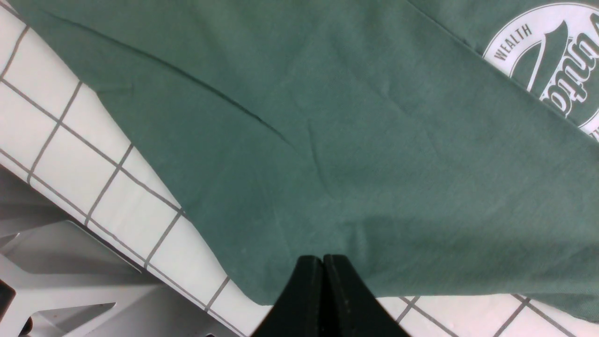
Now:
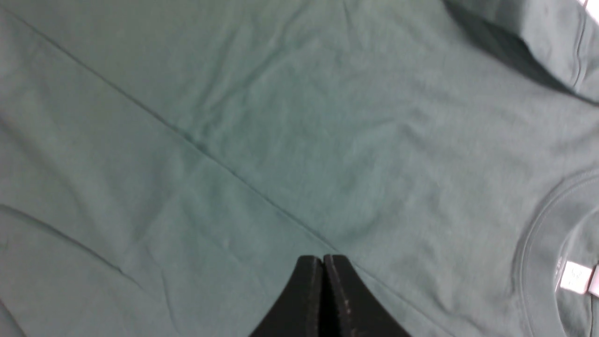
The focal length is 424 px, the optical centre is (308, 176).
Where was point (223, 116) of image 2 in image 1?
out of view
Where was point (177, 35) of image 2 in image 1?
out of view
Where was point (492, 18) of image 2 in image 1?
out of view
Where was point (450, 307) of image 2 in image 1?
out of view
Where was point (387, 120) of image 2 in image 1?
out of view
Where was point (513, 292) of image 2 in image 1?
out of view
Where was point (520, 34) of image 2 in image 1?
out of view
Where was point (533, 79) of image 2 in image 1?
out of view
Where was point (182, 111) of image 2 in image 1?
out of view
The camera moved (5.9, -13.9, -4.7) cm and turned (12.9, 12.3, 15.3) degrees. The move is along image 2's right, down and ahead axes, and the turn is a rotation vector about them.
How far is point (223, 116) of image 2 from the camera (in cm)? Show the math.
Match in image 1: out of view, so can't triangulate
Depth by eye ≈ 30.9 cm
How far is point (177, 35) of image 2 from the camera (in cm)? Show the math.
Match in image 1: out of view, so can't triangulate
Depth by eye ≈ 31.3 cm
